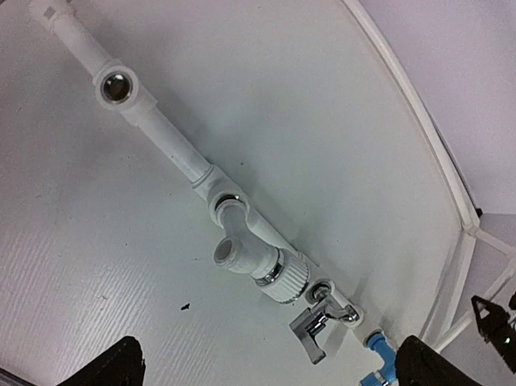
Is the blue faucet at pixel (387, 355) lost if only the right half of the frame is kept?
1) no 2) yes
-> 1)
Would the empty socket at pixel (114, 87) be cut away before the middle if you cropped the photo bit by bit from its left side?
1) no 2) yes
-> 2)
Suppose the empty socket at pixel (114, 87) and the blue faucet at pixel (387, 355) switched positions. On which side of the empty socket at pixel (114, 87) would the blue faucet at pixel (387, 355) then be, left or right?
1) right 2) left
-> 2)
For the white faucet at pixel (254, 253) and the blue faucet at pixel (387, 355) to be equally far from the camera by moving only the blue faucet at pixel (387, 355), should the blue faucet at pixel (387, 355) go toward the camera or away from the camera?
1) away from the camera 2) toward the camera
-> 2)
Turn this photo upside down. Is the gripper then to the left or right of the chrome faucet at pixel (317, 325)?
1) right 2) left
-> 1)
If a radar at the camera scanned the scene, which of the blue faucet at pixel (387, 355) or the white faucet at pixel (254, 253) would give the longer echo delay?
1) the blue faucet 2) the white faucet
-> 1)
